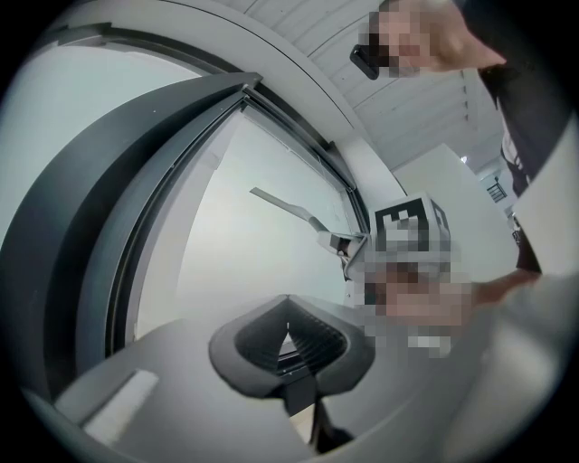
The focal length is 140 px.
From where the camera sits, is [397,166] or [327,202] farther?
[397,166]

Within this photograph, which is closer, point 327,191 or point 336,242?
point 336,242

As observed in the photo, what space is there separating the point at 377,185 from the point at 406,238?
86.9cm

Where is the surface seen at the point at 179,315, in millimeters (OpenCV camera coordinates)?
(-146, 111, 135)

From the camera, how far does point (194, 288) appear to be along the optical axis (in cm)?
16.4

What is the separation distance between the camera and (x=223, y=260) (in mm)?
213

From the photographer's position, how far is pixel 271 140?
20.37 inches

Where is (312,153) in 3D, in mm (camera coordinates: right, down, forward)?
(107, -374, 593)

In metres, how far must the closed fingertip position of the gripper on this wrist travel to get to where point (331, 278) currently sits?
0.342

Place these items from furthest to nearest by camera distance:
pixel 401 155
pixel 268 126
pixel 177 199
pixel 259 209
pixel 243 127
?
1. pixel 401 155
2. pixel 268 126
3. pixel 243 127
4. pixel 259 209
5. pixel 177 199

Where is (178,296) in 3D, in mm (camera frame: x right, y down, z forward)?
(-150, 87, 144)

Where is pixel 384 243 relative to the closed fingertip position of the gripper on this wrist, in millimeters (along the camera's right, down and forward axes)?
(83, -42, 7)

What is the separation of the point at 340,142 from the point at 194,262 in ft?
4.903

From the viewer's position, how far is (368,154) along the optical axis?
2.889ft

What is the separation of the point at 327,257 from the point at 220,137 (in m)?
0.487

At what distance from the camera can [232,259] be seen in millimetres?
225

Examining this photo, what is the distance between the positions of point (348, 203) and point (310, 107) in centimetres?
94.4

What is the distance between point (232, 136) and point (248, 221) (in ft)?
0.972

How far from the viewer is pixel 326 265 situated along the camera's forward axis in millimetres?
422

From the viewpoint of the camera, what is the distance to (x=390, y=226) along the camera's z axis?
0.115 m

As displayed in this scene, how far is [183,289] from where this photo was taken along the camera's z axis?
5.99 inches

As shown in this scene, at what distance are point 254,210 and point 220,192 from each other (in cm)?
8.5

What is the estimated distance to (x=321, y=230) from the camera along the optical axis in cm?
25.2

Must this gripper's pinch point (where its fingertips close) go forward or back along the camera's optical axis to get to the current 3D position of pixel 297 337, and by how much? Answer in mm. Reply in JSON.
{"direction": "back", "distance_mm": 21}

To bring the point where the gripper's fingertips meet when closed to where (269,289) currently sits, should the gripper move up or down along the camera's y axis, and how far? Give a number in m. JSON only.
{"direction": "down", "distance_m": 0.059}

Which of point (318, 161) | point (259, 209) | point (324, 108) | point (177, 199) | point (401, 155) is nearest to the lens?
point (177, 199)

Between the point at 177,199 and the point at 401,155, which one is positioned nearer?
the point at 177,199
